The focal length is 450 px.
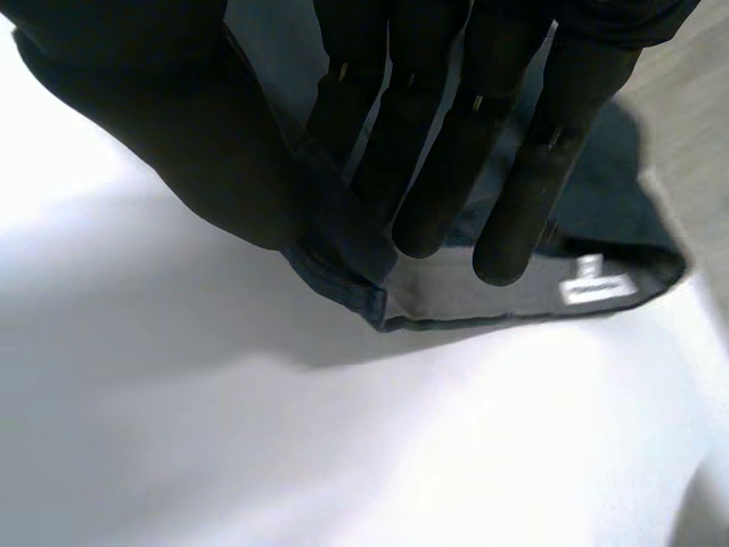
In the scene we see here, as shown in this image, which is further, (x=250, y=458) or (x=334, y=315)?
(x=334, y=315)

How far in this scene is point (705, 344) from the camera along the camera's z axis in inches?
18.82

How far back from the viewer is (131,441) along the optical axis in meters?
0.138

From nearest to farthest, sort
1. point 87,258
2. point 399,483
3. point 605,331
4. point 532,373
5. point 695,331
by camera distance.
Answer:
point 87,258, point 399,483, point 532,373, point 605,331, point 695,331

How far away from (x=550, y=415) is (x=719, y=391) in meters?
0.317

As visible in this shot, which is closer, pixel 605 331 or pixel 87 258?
pixel 87 258

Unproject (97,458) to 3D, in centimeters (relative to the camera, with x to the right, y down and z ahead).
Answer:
(-7.8, 5.6, 13.2)

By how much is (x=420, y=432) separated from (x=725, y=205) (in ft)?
1.736

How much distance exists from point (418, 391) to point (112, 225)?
0.145 metres

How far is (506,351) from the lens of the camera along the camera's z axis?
0.844ft

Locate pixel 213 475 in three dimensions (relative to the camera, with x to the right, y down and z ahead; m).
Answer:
(-0.048, 0.068, 0.147)

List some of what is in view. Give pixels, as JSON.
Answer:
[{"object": "white label", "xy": [591, 286]}]

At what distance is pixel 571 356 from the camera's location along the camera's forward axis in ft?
0.971

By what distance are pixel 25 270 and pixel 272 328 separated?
0.084 m

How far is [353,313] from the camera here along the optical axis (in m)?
0.204

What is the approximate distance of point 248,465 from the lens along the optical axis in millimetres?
154

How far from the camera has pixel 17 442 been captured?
0.407 feet

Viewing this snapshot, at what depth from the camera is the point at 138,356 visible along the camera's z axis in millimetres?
147
